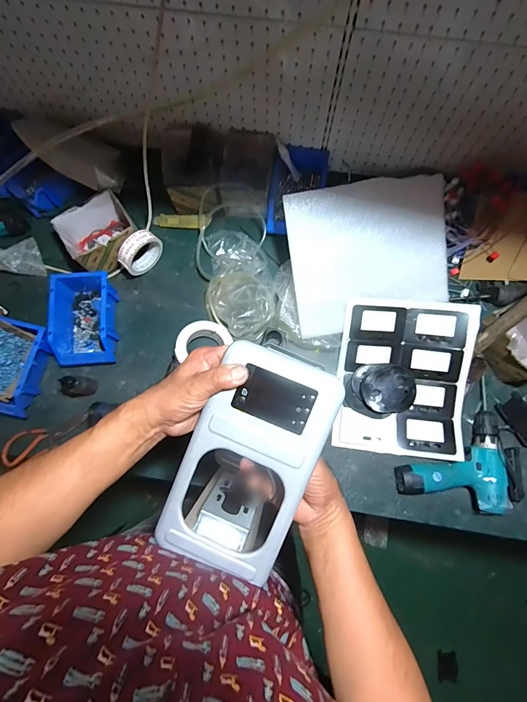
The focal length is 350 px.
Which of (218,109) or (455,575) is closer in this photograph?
(218,109)

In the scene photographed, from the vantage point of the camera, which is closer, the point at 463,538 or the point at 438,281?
the point at 438,281

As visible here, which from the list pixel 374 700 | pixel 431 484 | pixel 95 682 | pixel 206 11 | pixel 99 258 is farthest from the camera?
pixel 99 258

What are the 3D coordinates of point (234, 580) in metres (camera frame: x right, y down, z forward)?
(-0.031, 0.240, 0.366)

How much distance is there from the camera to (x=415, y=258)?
0.687 m

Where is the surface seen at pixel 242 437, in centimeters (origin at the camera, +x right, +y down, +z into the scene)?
(-2.4, 9.6, 39.0)

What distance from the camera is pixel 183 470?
39.6 centimetres

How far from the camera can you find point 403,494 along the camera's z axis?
0.708 meters

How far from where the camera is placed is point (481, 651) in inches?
50.10

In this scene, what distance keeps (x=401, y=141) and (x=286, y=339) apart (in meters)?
0.466

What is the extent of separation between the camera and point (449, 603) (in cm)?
132.9

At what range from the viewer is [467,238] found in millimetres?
714

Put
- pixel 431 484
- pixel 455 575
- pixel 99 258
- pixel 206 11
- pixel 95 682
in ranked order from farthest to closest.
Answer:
1. pixel 455 575
2. pixel 99 258
3. pixel 431 484
4. pixel 206 11
5. pixel 95 682

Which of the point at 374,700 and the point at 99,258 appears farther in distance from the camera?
the point at 99,258

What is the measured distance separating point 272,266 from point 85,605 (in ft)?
2.210

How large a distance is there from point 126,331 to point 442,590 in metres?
1.477

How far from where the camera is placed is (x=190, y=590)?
12.57 inches

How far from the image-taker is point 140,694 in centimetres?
20.3

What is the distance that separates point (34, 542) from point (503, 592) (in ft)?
5.400

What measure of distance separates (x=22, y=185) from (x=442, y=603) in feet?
6.147

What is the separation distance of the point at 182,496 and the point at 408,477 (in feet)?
1.502

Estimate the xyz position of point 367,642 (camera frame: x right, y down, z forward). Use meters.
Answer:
(0.106, 0.298, 0.359)

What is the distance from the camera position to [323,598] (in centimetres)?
39.2
